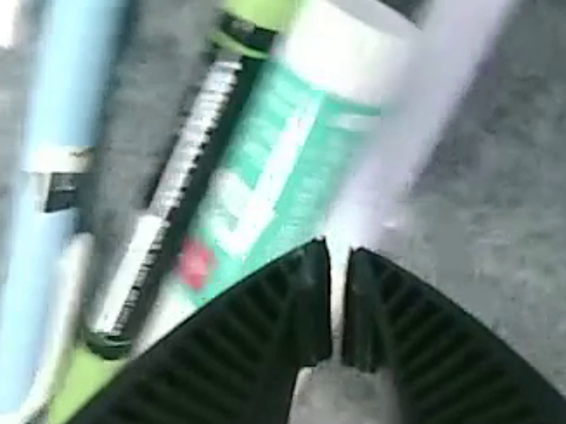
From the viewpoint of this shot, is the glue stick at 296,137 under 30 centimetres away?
yes
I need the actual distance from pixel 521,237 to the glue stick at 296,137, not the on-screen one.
5.3 centimetres
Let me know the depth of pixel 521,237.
15.0 centimetres
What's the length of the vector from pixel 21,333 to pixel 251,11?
8.0 centimetres
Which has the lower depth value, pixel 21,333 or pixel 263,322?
pixel 263,322
